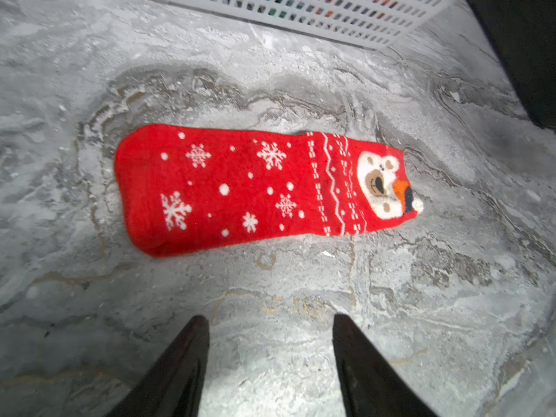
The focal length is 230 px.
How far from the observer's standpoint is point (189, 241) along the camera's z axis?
0.145 metres

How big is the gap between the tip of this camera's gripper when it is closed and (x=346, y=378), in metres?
0.031

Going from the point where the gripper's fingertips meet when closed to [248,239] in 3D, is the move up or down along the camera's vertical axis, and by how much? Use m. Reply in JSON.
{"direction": "up", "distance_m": 0.027}

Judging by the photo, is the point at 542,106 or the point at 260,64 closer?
the point at 260,64

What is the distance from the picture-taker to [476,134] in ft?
1.084

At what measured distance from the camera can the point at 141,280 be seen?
133 millimetres

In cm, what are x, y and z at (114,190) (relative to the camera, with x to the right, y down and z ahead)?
(-10.0, -1.1, 13.9)

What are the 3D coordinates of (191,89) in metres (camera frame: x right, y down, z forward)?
(-0.067, -0.086, 0.176)

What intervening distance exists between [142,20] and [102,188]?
0.432ft

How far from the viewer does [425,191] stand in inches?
9.95

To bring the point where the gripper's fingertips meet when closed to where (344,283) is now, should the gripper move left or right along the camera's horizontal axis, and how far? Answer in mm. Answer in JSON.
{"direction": "right", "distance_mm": 53}

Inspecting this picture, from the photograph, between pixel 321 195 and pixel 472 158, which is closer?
pixel 321 195

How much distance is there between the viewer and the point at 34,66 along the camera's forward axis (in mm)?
137

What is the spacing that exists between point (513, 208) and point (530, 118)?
239 millimetres

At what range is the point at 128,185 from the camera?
5.49 inches

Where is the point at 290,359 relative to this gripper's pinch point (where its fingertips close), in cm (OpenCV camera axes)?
(1.0, 4.5, 5.7)

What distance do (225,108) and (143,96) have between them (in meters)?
0.058

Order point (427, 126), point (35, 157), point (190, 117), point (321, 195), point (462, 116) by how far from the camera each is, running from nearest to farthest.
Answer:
point (35, 157) → point (190, 117) → point (321, 195) → point (427, 126) → point (462, 116)

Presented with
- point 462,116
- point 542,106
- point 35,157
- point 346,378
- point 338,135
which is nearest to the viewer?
point 346,378

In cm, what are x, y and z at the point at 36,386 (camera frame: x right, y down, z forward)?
(-11.0, 7.6, 10.7)

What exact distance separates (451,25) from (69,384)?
24.86 inches

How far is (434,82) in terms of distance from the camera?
1.069 feet

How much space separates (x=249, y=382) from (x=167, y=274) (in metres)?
0.077

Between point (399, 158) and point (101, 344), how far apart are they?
27.7 cm

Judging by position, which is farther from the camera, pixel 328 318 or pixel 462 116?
pixel 462 116

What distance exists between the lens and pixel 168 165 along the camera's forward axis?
0.496ft

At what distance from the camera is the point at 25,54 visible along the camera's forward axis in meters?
0.137
